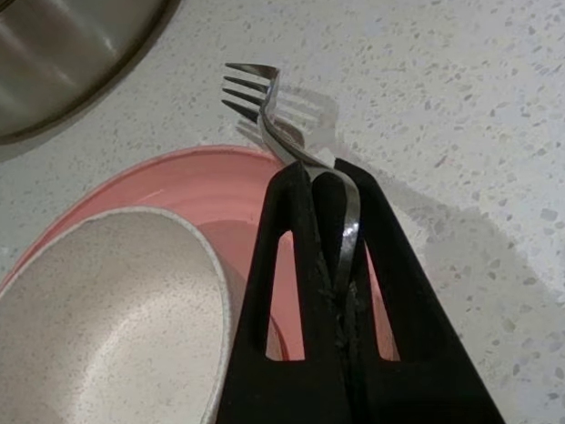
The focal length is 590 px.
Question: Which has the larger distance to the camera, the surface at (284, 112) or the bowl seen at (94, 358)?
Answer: the surface at (284, 112)

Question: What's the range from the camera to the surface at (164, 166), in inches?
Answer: 10.6 inches

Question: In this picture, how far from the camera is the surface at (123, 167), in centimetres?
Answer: 32.4 centimetres

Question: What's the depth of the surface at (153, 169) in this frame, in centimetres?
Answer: 27.1 centimetres

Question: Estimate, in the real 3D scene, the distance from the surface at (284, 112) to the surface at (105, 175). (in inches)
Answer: 4.4 inches

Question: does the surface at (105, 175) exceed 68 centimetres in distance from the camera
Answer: no

